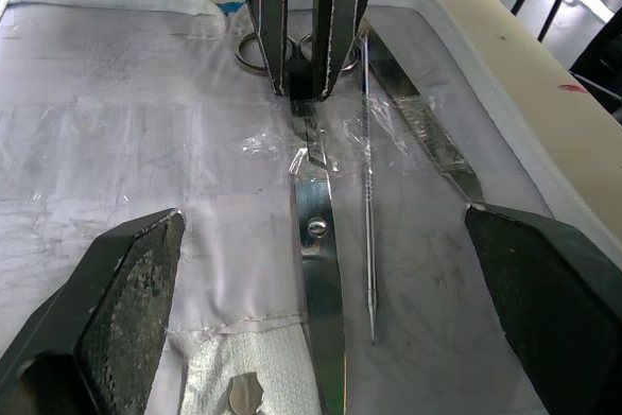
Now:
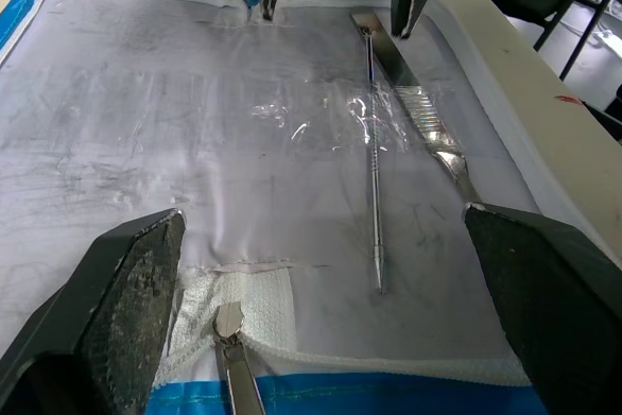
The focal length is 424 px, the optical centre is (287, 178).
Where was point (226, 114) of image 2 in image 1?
[214, 145]
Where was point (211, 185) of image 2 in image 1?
[207, 232]
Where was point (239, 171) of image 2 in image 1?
[235, 213]
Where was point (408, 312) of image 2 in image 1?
[435, 364]
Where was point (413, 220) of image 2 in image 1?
[428, 253]
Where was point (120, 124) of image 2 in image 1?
[98, 169]
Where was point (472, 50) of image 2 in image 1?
[468, 45]
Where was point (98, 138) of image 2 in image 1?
[75, 188]
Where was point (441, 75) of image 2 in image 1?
[438, 78]
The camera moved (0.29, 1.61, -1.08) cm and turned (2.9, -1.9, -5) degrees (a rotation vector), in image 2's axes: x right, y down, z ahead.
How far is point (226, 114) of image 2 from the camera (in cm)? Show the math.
Match in image 1: (214, 145)
Lens distortion: small
Without the rotation = (214, 145) rotated by (-2.9, 1.9, 5) degrees = (231, 161)
Disparity in y = 161 - 114 = 47 px
Pixels from centre = 161 - 178 = -17 px
Depth = (focal length * move down - pixels from centre * move ahead) / disparity = (424 * 1.61 - (-17) * (-1.08)) / 47 = (682.64 - 18.36) / 47 = 664.28 / 47 = 14.1 cm
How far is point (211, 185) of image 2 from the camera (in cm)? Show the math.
Match in image 1: (207, 232)
Lens distortion: small
Without the rotation = (207, 232) rotated by (-2.9, 1.9, 5) degrees = (216, 247)
Disparity in y = 247 - 185 = 62 px
Pixels from centre = 247 - 178 = 69 px
Depth = (focal length * move down - pixels from centre * move ahead) / disparity = (424 * 1.61 - 69 * (-1.08)) / 62 = (682.64 - (-74.52)) / 62 = 757.16 / 62 = 12.2 cm
